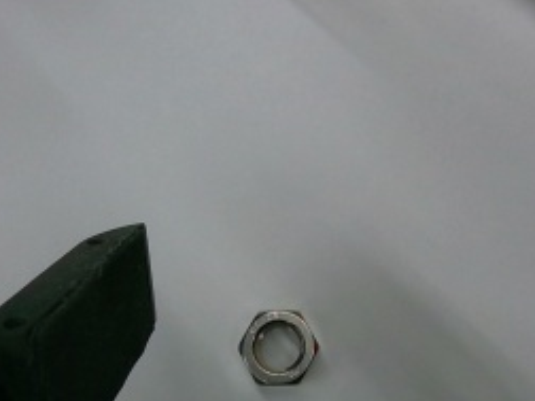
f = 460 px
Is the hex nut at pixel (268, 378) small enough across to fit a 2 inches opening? Yes.
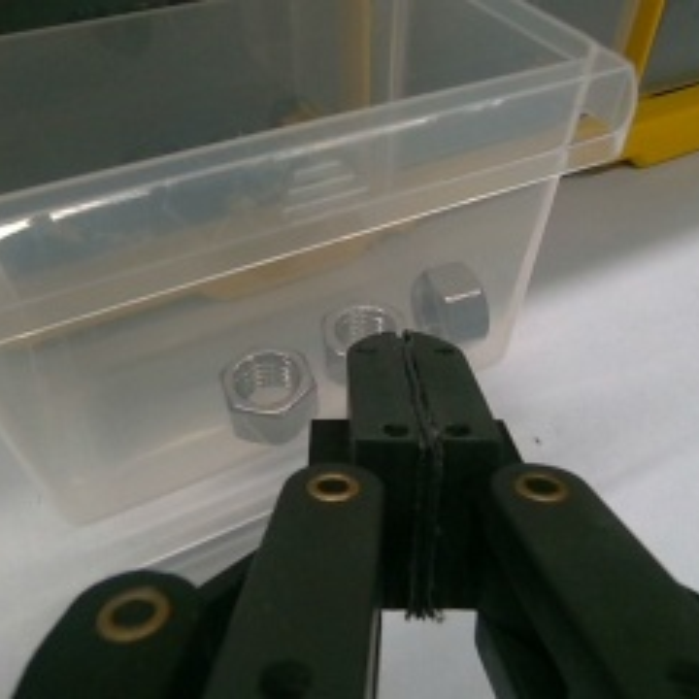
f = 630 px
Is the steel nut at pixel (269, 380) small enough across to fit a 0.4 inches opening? No.
